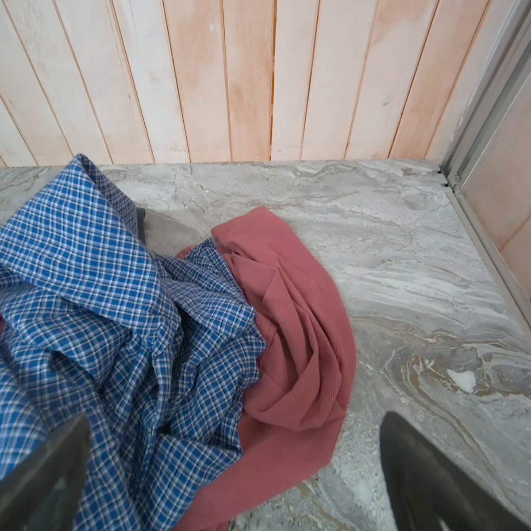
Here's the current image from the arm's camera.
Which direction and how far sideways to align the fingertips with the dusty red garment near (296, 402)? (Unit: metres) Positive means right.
+0.05
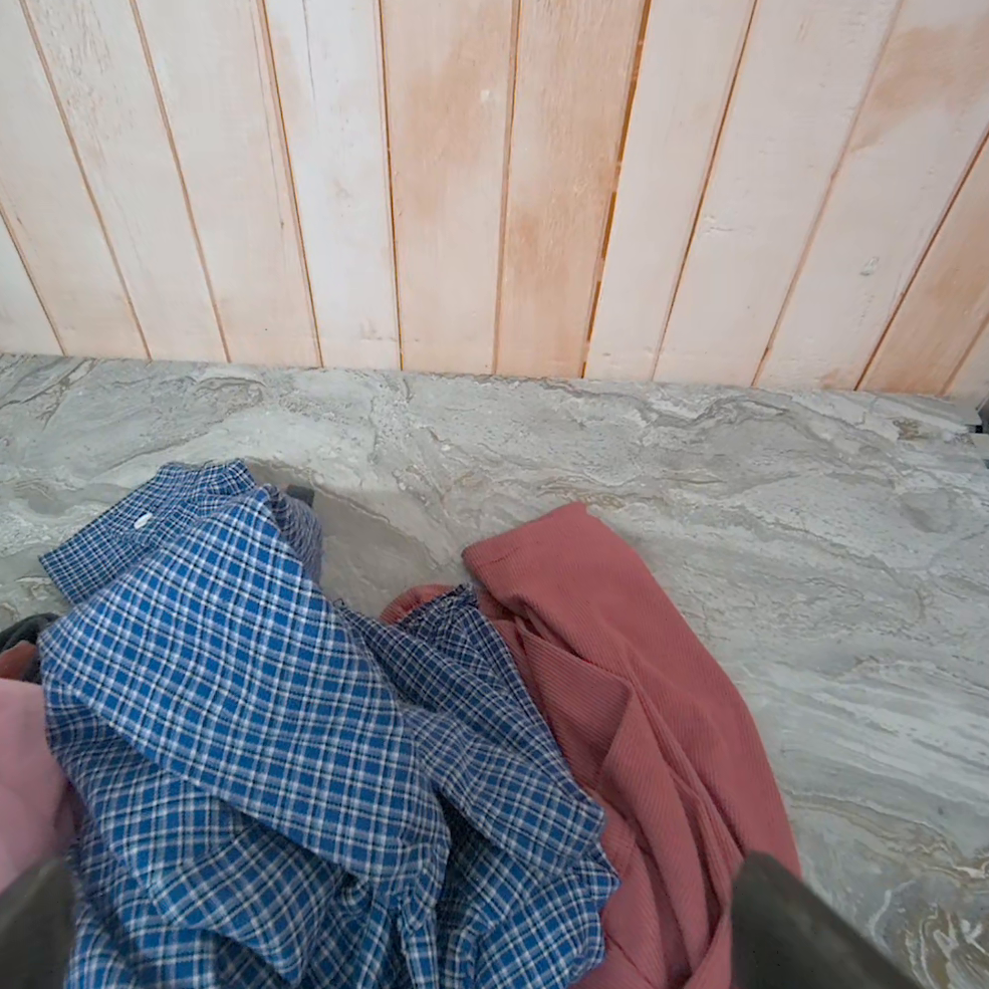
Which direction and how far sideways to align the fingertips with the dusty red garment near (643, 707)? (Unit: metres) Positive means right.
+0.10
